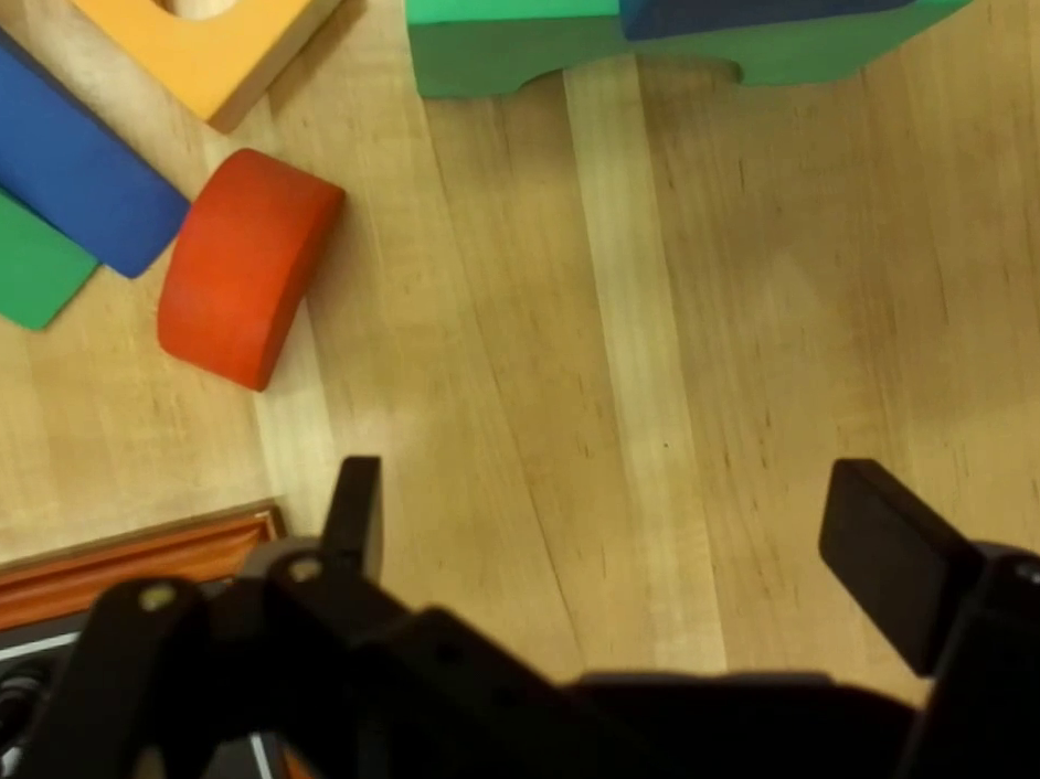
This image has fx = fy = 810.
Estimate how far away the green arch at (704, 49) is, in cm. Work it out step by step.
Physical size ≈ 14.9 cm
Edge pixels: (411, 49), (894, 49)
Size in the image = 894 - 411 = 483 px
Depth = focal length × physical size / size in the image = 810 × 14.9 / 483 = 25.0 cm
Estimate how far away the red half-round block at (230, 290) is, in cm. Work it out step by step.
Physical size ≈ 7.6 cm
Edge pixels: (197, 367), (287, 163)
Size in the image = √((287 - 197)² + (367 - 163)²) = 223 px
Depth = focal length × physical size / size in the image = 810 × 7.6 / 223 = 27.6 cm
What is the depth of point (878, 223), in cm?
29.4
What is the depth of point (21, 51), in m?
0.272
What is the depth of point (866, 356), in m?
0.299
